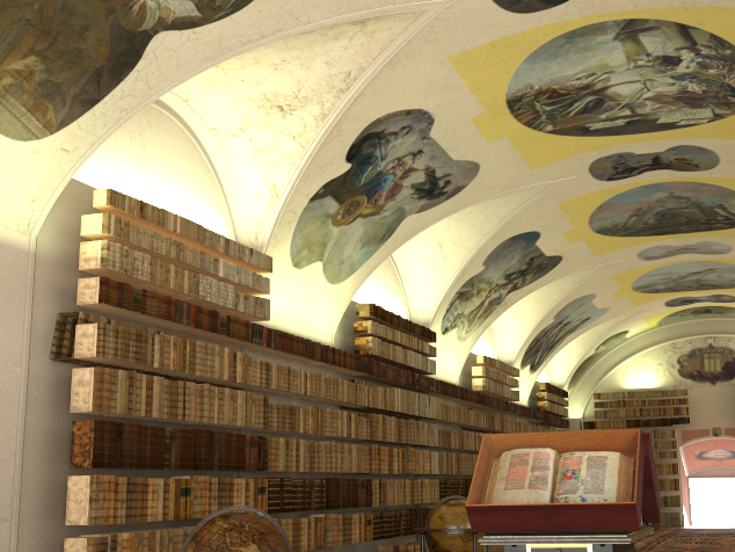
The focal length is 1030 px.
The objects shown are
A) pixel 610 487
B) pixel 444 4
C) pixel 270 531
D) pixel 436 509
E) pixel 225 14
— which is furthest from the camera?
pixel 436 509

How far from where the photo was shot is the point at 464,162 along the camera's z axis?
1724cm

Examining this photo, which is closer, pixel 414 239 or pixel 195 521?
pixel 195 521

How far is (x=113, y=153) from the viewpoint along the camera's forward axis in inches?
493

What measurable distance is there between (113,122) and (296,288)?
5.71 meters

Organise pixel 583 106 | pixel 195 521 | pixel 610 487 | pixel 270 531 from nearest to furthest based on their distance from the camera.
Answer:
pixel 610 487 → pixel 270 531 → pixel 195 521 → pixel 583 106

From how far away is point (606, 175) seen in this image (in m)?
19.7

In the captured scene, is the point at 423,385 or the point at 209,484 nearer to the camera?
the point at 209,484

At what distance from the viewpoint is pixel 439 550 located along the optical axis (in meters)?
14.8

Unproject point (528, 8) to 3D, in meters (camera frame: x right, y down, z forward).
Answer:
(2.02, -3.37, 12.83)

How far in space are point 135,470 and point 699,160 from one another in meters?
11.9

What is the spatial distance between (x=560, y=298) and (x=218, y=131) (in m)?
15.9

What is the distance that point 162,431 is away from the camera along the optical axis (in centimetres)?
1185

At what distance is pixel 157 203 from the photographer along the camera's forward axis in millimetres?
13329

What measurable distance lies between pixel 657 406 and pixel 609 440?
30.9 metres

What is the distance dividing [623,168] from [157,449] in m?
11.3

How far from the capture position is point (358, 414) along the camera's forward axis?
18.2 metres

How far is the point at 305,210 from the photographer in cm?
1540

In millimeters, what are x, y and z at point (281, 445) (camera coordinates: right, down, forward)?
(-1204, 2385, 14585)

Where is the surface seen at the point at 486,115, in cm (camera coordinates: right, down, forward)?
(184, -248, 1579)

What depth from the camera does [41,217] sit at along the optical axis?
35.9 feet

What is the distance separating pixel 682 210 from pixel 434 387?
685cm

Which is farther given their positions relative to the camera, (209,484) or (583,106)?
(583,106)
